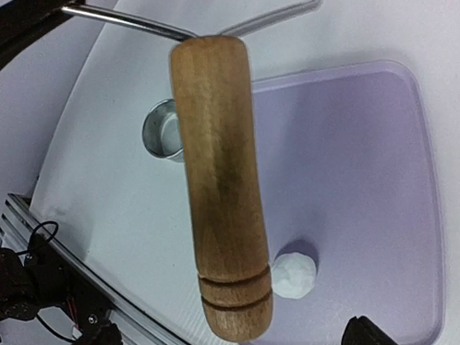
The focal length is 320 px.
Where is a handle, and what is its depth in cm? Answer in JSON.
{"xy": [210, 65], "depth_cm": 9.2}
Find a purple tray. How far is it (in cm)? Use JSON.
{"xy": [347, 174], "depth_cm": 31.0}
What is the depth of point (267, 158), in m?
0.34
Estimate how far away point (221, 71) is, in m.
0.09
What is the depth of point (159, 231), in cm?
38.0
